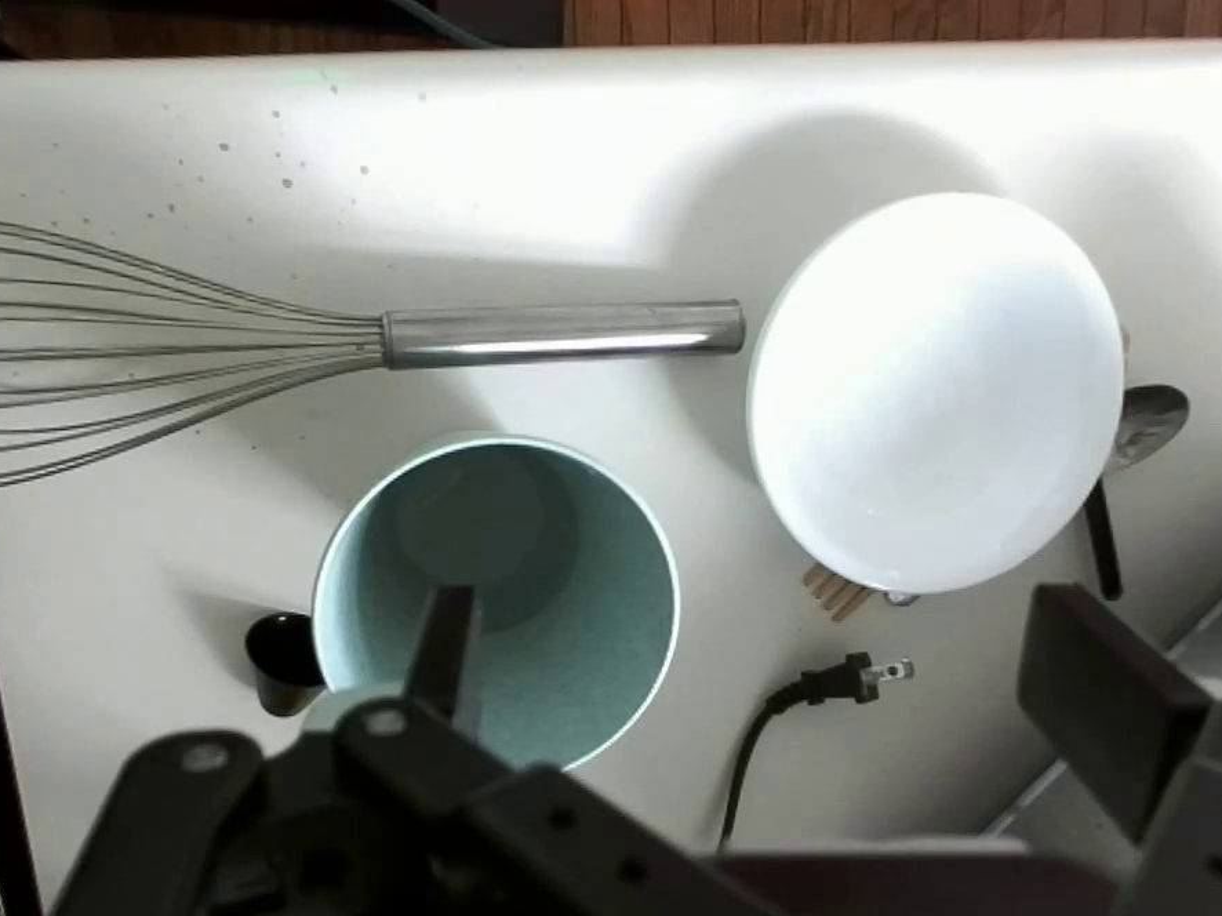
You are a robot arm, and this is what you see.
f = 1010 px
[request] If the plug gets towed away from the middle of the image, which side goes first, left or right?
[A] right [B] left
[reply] A
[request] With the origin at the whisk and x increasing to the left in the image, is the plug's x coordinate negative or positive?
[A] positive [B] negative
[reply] B
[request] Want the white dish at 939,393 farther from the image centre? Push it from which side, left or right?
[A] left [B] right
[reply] A
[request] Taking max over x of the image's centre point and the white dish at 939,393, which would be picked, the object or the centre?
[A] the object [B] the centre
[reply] A
